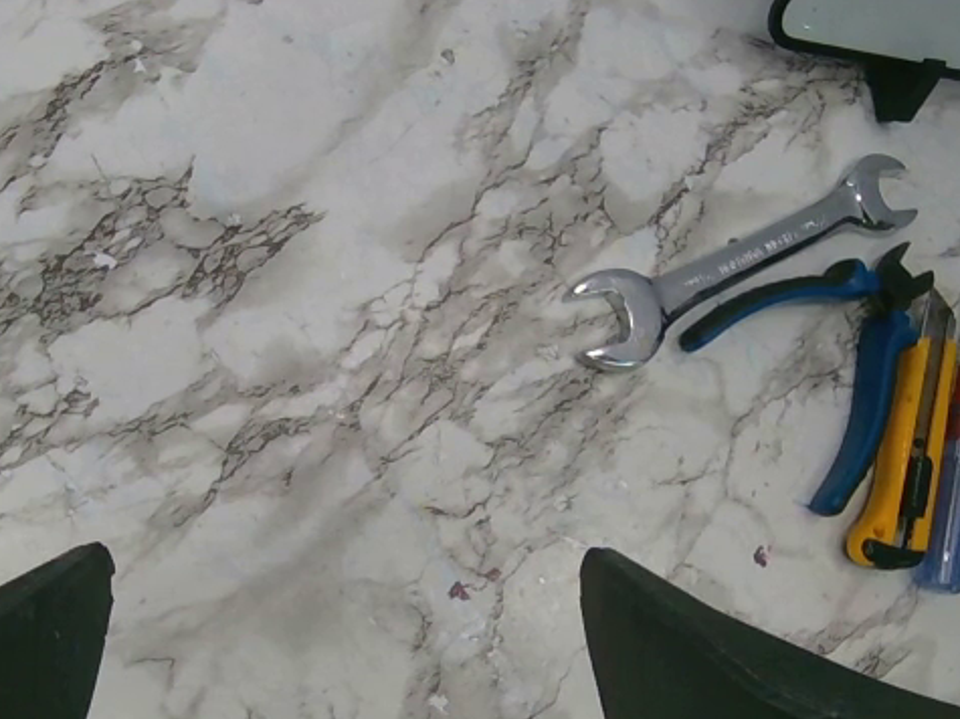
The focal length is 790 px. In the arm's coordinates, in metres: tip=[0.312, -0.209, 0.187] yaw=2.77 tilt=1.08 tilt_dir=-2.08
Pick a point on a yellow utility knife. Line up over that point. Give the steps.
Yellow utility knife: pixel (888, 538)
Going straight down, the gripper lands at: (254, 591)
Offset right in the image ~ 0.297 m
Offset up in the image ~ 0.026 m
Image right, in the arm's axes = (cos(yaw), sin(yaw)) = (cos(2.77), sin(2.77)) = (-0.932, 0.363)
Image up, in the arm's axes = (-sin(yaw), cos(yaw)) = (-0.363, -0.932)
Move = offset right * image right + offset up * image up = 0.297 * (-0.932, 0.363) + 0.026 * (-0.363, -0.932) = (-0.286, 0.084) m
Target = tip + move = (0.312, -0.209) + (-0.286, 0.084) = (0.026, -0.125) m
Length of the move = sqrt((-0.286)**2 + 0.084**2) = 0.298 m
Already lined up (within 0.02 m)? 0.298 >= 0.02, so no
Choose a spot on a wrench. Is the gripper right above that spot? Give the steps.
Wrench: pixel (649, 303)
Going straight down, the gripper lands at: (254, 591)
Offset right in the image ~ 0.176 m
Offset up in the image ~ 0.132 m
Image right, in the arm's axes = (cos(yaw), sin(yaw)) = (cos(2.77), sin(2.77)) = (-0.932, 0.363)
Image up, in the arm's axes = (-sin(yaw), cos(yaw)) = (-0.363, -0.932)
Move = offset right * image right + offset up * image up = 0.176 * (-0.932, 0.363) + 0.132 * (-0.363, -0.932) = (-0.212, -0.059) m
Target = tip + move = (0.312, -0.209) + (-0.212, -0.059) = (0.100, -0.268) m
Length of the move = sqrt((-0.212)**2 + (-0.059)**2) = 0.220 m
Lined up (within 0.02 m)? 0.220 >= 0.02, so no
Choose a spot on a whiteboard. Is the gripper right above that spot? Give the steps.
Whiteboard: pixel (950, 17)
Going straight down, the gripper lands at: (254, 591)
Offset right in the image ~ 0.326 m
Offset up in the image ~ 0.279 m
Image right, in the arm's axes = (cos(yaw), sin(yaw)) = (cos(2.77), sin(2.77)) = (-0.932, 0.363)
Image up, in the arm's axes = (-sin(yaw), cos(yaw)) = (-0.363, -0.932)
Move = offset right * image right + offset up * image up = 0.326 * (-0.932, 0.363) + 0.279 * (-0.363, -0.932) = (-0.405, -0.142) m
Target = tip + move = (0.312, -0.209) + (-0.405, -0.142) = (-0.093, -0.351) m
Length of the move = sqrt((-0.405)**2 + (-0.142)**2) = 0.429 m
Lined up (within 0.02 m)? 0.429 >= 0.02, so no
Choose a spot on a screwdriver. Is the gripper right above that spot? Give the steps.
Screwdriver: pixel (946, 566)
Going straight down, the gripper lands at: (254, 591)
Offset right in the image ~ 0.331 m
Offset up in the image ~ 0.013 m
Image right, in the arm's axes = (cos(yaw), sin(yaw)) = (cos(2.77), sin(2.77)) = (-0.932, 0.363)
Image up, in the arm's axes = (-sin(yaw), cos(yaw)) = (-0.363, -0.932)
Move = offset right * image right + offset up * image up = 0.331 * (-0.932, 0.363) + 0.013 * (-0.363, -0.932) = (-0.313, 0.108) m
Target = tip + move = (0.312, -0.209) + (-0.313, 0.108) = (-0.001, -0.101) m
Length of the move = sqrt((-0.313)**2 + 0.108**2) = 0.331 m
Lined up (within 0.02 m)? 0.331 >= 0.02, so no
